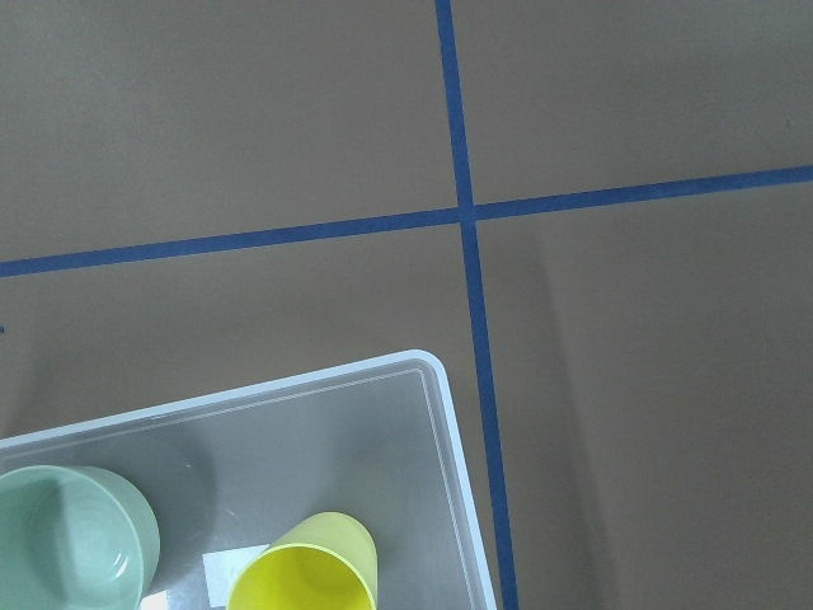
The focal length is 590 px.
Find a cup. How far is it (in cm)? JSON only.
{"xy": [309, 569], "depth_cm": 36.4}
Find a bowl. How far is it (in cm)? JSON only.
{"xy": [69, 535], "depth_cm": 38.5}
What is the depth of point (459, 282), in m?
0.376
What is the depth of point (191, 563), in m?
0.382
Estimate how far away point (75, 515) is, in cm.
38.5
